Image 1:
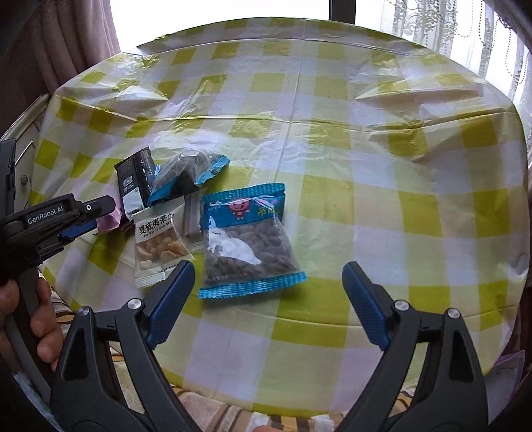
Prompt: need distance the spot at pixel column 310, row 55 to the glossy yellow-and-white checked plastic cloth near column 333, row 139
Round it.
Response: 22 cm.

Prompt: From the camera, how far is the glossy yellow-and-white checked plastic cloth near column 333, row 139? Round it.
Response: 25 cm.

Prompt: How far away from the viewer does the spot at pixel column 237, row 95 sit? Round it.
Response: 31 cm.

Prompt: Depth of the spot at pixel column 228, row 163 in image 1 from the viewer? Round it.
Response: 24 cm.

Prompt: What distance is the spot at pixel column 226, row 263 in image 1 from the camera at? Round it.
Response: 15 cm.

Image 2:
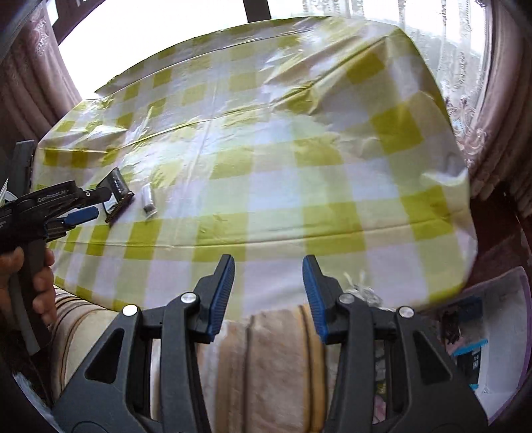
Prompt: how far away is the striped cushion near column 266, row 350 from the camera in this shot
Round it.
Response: 10 cm.

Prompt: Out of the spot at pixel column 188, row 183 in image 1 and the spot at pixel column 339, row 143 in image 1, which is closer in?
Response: The spot at pixel column 188, row 183 in image 1.

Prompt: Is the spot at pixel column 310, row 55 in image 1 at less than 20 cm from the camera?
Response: No.

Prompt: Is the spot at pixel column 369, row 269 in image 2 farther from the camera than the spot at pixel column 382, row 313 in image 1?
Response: Yes.

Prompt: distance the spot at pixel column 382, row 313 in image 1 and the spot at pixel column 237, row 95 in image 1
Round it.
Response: 35 cm.

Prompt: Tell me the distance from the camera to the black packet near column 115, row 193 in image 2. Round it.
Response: 26 cm.

